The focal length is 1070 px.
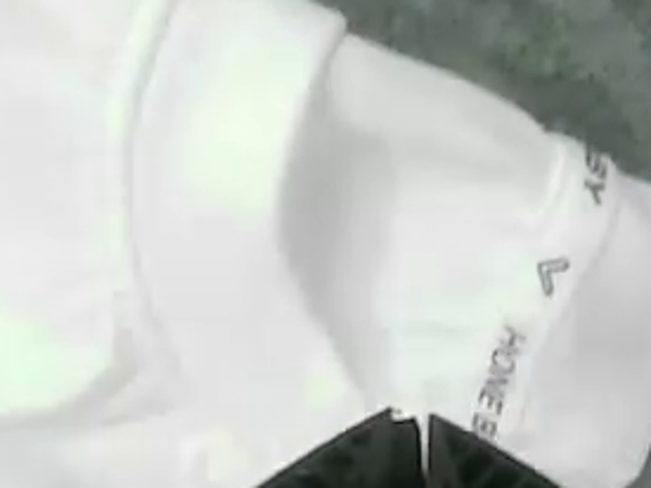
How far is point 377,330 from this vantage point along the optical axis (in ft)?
0.505

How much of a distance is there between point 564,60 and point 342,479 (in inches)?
2.72

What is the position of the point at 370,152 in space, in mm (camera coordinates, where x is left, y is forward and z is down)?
(-6, 149, -12)

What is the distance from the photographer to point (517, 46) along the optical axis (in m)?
0.150

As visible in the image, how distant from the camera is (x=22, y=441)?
171 millimetres

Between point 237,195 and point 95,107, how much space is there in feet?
0.074

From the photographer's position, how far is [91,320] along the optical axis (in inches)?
6.40

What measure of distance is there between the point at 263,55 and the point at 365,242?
28mm

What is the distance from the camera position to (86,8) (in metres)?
0.149

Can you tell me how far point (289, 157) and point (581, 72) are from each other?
43mm

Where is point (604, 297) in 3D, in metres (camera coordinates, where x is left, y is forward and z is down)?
(-0.039, 0.148, 0.007)

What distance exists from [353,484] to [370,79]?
57mm

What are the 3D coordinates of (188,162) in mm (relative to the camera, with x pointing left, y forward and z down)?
(18, 150, -11)

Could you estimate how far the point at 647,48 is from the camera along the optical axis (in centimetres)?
14.8

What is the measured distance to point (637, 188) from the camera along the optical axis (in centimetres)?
14.9

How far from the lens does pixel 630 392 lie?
0.154 m

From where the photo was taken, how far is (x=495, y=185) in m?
0.148

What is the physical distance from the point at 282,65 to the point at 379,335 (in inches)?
1.56
